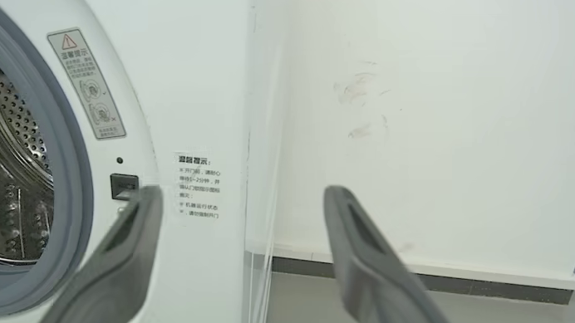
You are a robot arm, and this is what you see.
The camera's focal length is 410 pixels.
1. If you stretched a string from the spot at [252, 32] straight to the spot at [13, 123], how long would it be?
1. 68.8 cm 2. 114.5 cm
1
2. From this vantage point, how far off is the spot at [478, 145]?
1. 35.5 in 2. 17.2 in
1
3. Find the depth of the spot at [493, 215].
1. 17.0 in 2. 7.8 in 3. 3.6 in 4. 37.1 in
4
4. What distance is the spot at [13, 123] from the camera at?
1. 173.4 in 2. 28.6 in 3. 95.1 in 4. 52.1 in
2
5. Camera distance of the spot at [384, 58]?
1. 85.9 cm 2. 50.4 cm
1
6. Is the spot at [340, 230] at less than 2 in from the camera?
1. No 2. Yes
1
